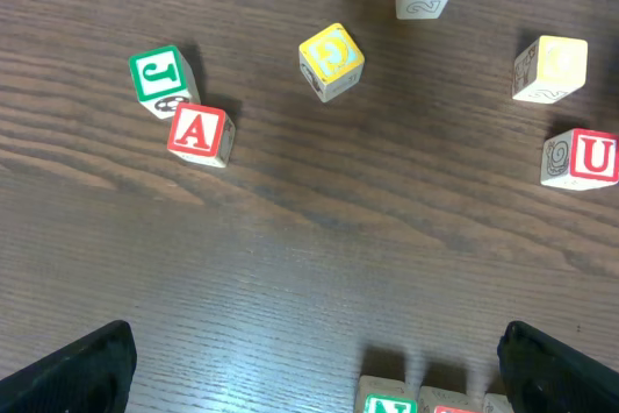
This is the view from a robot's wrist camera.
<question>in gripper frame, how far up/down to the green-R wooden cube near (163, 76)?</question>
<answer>up by 0.045 m</answer>
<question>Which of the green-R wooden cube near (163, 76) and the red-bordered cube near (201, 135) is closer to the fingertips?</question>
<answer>red-bordered cube</answer>
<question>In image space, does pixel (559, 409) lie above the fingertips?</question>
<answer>no</answer>
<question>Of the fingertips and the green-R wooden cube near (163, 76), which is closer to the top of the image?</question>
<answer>the green-R wooden cube near (163, 76)</answer>
